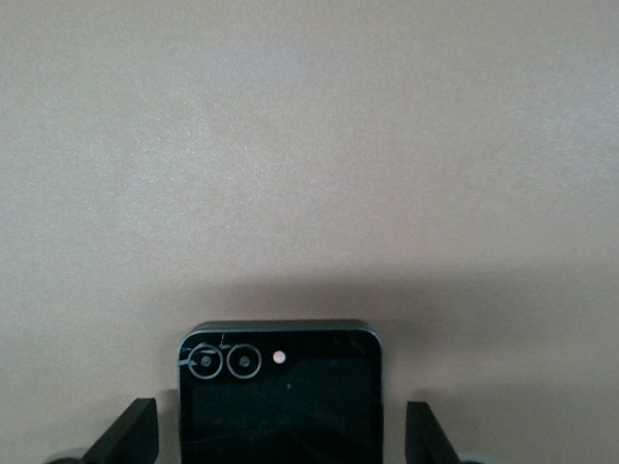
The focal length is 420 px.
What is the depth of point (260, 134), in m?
0.158
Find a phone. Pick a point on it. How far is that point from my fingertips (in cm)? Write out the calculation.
Where the fingertips would meet: at (285, 411), depth ≈ 16.4 cm
Phone: at (282, 401), depth ≈ 14.9 cm
Forward = object depth - fingertip depth = 14.9 - 16.4 = -1.5 cm
Right of the fingertips ≈ 0.0 cm
Down from the fingertips ≈ -0.9 cm
Straight-line distance = √(forward² + right² + down²) = √((-1.5)² + 0.0² + (-0.9)²) = 1.7 cm
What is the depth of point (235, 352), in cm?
14.8
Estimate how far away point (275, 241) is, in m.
0.160
